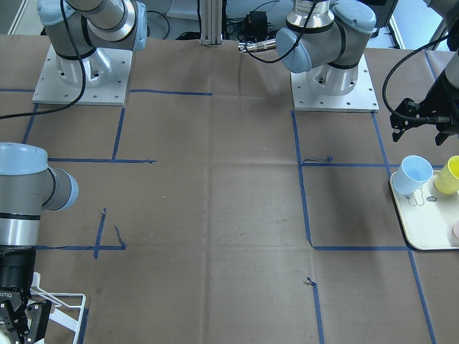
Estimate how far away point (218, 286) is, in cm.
80.8
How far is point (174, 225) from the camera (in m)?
0.88
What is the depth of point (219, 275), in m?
0.82
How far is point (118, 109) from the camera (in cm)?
104.9
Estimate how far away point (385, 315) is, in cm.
79.8
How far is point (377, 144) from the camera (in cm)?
103.3
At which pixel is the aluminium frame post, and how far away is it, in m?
(210, 10), 1.090 m
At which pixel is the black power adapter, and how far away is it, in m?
(256, 20), 2.271 m
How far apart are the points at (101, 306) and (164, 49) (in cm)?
80.3
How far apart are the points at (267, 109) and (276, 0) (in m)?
1.68
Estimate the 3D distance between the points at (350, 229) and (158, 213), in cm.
46.7
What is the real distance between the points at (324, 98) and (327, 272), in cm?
52.8
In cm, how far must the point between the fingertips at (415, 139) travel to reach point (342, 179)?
23.0
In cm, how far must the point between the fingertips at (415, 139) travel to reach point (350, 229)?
25.6
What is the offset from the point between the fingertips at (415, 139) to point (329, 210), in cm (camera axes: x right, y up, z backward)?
-14.5, -15.4, -14.6
